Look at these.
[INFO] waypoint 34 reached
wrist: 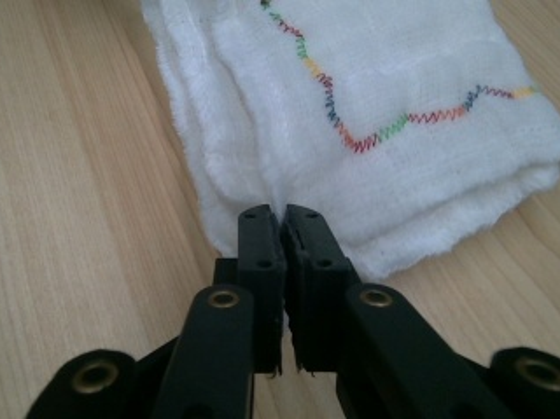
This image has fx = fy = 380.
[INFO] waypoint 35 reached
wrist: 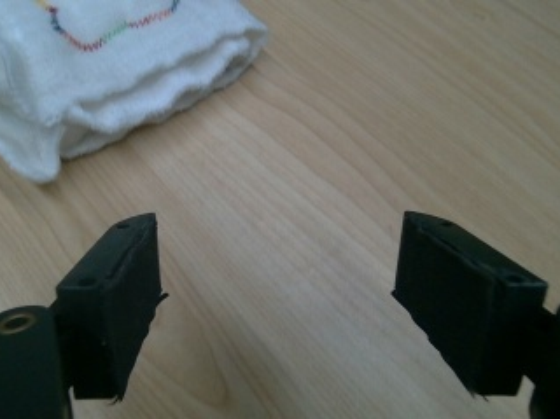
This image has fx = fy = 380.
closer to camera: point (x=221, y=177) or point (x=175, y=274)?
Point (x=175, y=274)
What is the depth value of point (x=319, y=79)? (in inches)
8.5 inches
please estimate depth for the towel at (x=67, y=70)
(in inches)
5.7 inches
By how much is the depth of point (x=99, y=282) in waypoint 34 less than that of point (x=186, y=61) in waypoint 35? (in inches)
2.3 inches
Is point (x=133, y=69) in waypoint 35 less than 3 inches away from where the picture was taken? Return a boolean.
False
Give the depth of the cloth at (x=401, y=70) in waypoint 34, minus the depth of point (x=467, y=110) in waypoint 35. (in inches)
-3.9 inches
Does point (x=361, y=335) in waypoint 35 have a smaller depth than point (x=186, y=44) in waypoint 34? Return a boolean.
False
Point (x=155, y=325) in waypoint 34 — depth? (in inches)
4.4 inches
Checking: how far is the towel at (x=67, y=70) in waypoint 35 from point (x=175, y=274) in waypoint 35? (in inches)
3.7 inches
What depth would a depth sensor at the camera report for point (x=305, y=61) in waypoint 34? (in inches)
4.9 inches
